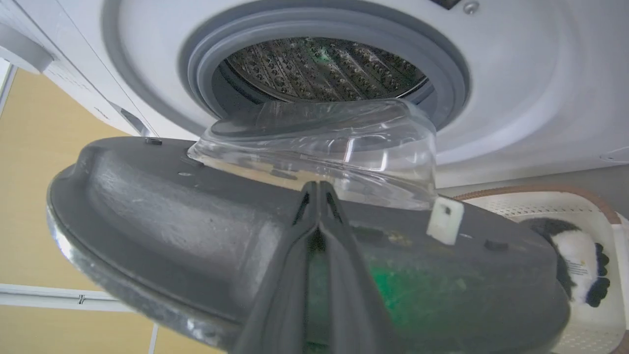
- Would you say pixel (445, 155) is behind pixel (76, 321), depth-wise, from the camera's view? Format: JSON
- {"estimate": false}
- Looking at this photo, what's the depth of pixel (436, 44) in centimeters? No need to be exact. Format: JSON
- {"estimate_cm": 19}
- What depth does the camera see pixel (71, 300) at in centimeters? No need to be exact. Format: JSON
- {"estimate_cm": 85}
- From the viewpoint of this shot, is pixel (548, 175) under 70 cm away? Format: JSON
- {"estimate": true}
- How far from the camera would you say pixel (180, 89) is in centimeters? No need to be exact. Format: JSON
- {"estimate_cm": 28}
